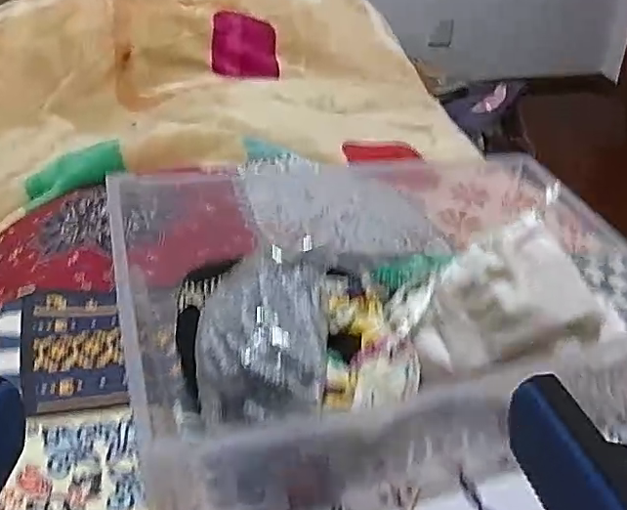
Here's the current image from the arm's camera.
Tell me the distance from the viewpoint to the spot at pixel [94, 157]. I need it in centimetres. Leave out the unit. 51
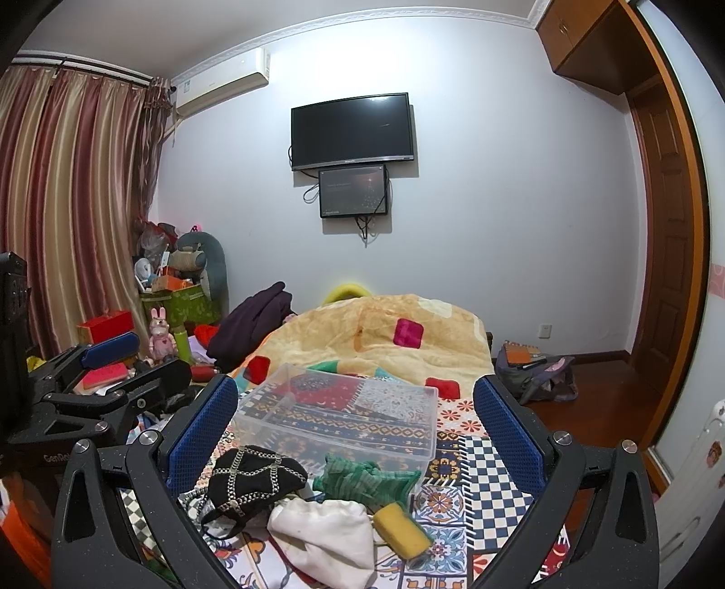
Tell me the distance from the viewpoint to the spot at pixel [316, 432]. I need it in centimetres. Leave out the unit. 39
